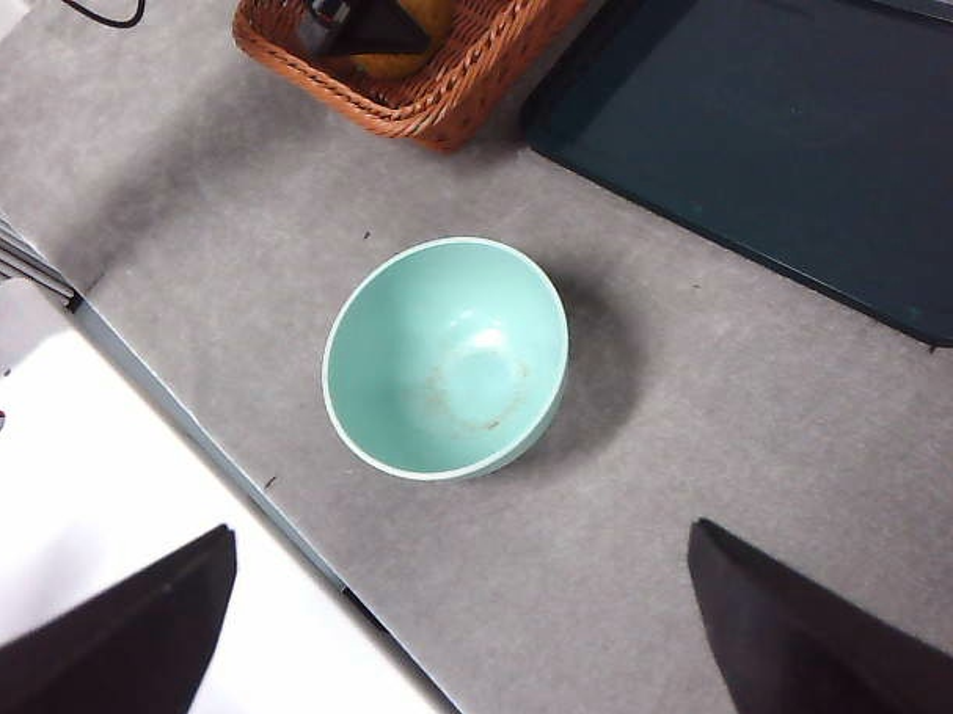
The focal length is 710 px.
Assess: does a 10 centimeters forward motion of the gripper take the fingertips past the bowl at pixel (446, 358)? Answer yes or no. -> No.
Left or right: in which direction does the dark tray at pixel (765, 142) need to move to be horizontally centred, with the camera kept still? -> Left.
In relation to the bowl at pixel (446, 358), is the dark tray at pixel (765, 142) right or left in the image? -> Right.
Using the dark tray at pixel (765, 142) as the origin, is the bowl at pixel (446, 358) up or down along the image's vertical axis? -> Down.
